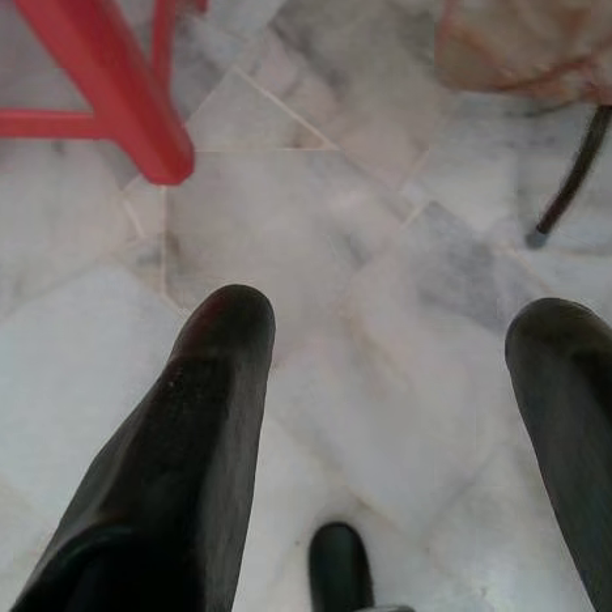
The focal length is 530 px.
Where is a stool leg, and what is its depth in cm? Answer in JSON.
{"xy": [76, 20], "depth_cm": 45.6}
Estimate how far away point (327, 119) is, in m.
0.756
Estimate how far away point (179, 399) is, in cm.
6.5
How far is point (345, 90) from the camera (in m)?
0.772
